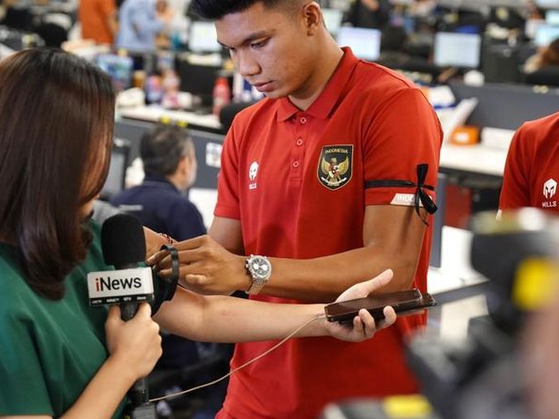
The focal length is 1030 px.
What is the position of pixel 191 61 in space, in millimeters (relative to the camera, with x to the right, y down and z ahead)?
(-690, -1157, 8070)

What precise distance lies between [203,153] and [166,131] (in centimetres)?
71

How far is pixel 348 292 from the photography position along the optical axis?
5.91ft

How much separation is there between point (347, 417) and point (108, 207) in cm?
313

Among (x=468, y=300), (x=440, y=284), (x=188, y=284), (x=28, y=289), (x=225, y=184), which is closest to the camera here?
(x=28, y=289)

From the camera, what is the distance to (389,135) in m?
1.86

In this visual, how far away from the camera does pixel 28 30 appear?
14835 millimetres

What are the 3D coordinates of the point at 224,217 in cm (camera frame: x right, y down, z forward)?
(-11, 2, 212)

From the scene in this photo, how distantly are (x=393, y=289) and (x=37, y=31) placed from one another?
973 cm

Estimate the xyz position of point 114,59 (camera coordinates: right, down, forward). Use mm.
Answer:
(-1302, -1184, 8100)

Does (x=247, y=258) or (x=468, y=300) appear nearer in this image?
(x=247, y=258)

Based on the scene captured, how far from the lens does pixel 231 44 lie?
1.93 metres

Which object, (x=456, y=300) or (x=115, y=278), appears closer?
(x=115, y=278)

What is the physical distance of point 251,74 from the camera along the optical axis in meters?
1.94

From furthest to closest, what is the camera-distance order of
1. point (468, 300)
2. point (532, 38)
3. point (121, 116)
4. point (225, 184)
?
point (532, 38) > point (121, 116) > point (468, 300) > point (225, 184)

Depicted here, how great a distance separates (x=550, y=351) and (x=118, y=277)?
1131 millimetres

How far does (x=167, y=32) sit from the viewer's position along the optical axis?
10.6 meters

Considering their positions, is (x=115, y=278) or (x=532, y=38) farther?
(x=532, y=38)

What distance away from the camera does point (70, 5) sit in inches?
717

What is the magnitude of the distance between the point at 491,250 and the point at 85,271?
1166mm

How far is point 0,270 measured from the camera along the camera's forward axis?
1.43 m

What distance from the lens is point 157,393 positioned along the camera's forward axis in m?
4.10

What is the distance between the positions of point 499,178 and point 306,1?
401cm
